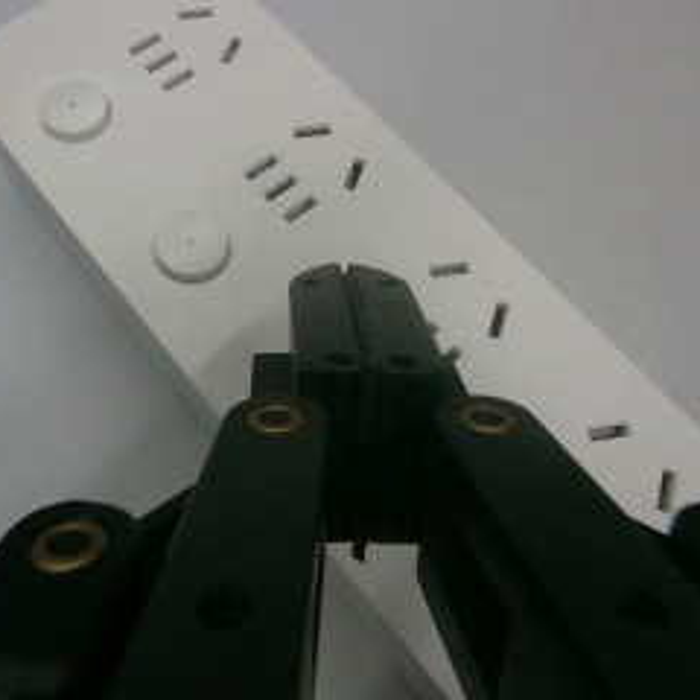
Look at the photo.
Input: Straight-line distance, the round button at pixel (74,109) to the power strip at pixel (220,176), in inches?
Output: 1.3 inches.
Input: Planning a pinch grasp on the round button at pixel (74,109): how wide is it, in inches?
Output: 0.6 inches.
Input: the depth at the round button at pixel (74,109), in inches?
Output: 5.2 inches.
